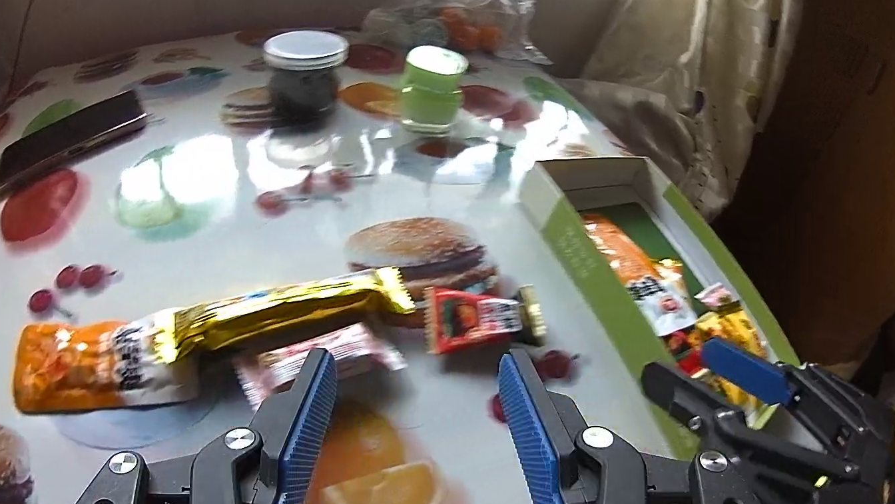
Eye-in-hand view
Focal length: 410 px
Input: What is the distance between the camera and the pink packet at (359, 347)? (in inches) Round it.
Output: 7 in
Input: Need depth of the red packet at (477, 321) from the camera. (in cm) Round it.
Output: 21 cm
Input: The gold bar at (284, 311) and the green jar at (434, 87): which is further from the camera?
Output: The green jar
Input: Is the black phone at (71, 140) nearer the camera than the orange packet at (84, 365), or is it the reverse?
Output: The orange packet
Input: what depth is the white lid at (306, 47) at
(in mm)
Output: 306 mm
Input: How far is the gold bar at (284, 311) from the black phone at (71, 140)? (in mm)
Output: 275 mm
